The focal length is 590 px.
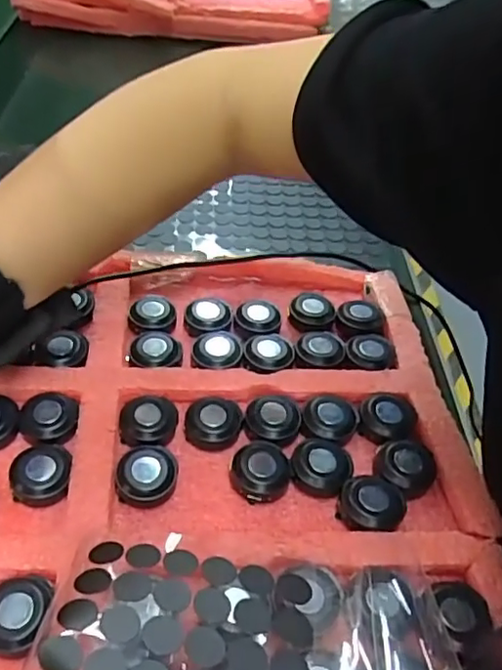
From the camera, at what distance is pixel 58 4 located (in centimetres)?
71.2

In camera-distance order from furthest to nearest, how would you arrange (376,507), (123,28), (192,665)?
(123,28)
(376,507)
(192,665)

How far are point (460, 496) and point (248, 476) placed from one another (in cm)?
10.3

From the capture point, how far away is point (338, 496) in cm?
29.2

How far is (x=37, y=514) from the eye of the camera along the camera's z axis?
27.1cm

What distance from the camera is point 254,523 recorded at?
0.920 feet

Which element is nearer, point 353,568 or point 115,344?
point 353,568

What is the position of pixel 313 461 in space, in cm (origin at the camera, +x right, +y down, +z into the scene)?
(3.1, 6.3, 29.7)

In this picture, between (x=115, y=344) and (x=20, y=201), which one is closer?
(x=20, y=201)

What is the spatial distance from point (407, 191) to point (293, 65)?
106 millimetres

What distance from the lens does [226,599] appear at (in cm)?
21.4

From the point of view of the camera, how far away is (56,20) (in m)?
0.727

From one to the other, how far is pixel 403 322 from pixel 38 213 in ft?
0.754

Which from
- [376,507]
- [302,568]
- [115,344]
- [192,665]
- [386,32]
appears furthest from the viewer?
[115,344]

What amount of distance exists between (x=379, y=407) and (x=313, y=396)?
3.5 cm

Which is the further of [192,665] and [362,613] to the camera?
[362,613]

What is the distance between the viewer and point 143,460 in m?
0.284

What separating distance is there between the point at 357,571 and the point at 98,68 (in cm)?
74.0

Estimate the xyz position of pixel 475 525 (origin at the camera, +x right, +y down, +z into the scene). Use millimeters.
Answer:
(104, 89, 283)

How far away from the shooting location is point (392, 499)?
0.943 ft

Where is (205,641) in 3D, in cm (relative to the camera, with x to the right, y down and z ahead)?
(-1.5, 10.3, 19.8)

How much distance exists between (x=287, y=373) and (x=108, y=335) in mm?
106

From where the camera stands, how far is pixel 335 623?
243 mm
